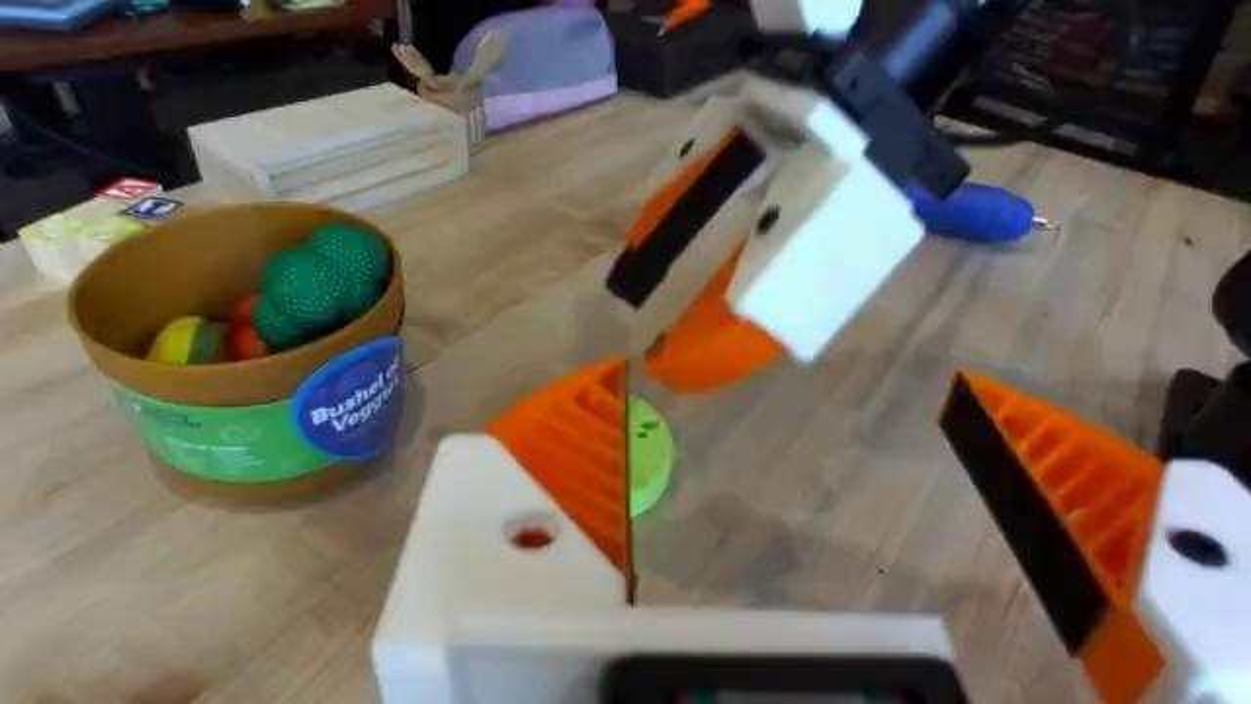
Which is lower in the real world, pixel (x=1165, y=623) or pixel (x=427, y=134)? pixel (x=427, y=134)
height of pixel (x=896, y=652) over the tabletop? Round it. 9 inches
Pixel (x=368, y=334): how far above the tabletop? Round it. 4 inches
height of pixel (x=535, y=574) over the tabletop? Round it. 9 inches
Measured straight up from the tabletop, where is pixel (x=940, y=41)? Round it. 9 inches
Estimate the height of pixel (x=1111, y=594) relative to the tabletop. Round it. 9 inches
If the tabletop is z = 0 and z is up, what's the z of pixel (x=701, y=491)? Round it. 0 inches
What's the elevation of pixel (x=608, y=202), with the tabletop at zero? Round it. 0 inches
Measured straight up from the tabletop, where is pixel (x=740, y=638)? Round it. 9 inches
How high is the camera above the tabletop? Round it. 11 inches
